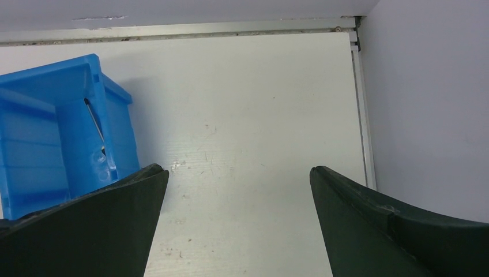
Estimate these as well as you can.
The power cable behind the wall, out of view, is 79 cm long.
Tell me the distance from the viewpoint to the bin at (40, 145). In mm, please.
Close to 390mm.

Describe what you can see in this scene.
A pale, slightly speckled flat surface is bordered by light grey panels along the top and right. A blue plastic container sits at the left side, partly cut off by the photo's edge. Two dark gripper fingers reach in from the lower left and lower right.

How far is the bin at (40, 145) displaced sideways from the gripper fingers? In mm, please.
Best guess: 316mm left.

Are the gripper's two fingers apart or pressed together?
The two fingers are apart, with a wide gap between them.

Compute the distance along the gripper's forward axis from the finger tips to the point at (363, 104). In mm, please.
268mm more.

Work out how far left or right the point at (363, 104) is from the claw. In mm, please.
230mm right, more or less.

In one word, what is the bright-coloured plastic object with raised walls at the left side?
Bin

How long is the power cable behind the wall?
79 cm

